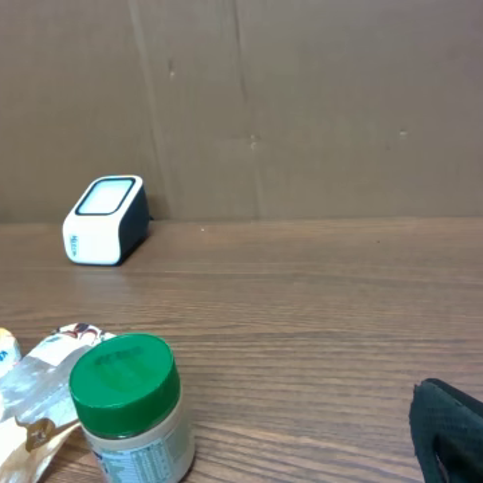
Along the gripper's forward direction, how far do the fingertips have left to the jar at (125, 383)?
4.9 in in the pointing direction.
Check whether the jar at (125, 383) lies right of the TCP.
No
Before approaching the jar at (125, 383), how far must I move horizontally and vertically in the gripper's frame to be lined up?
You'd move 1.8 in to the left and 4.4 in down.
